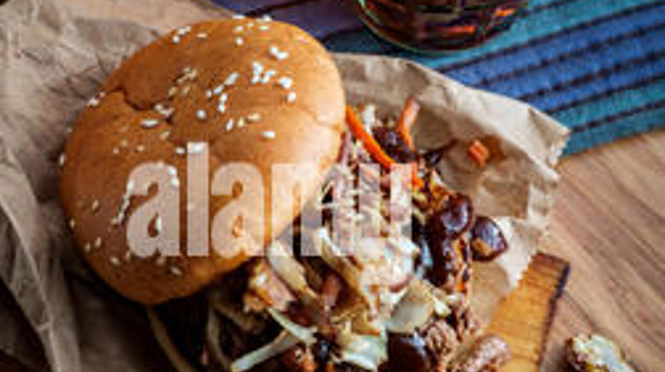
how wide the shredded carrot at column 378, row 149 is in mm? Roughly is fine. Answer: 5 mm
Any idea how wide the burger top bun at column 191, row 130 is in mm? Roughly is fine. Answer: 108 mm
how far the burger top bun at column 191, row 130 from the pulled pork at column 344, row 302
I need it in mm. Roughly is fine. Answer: 78 mm
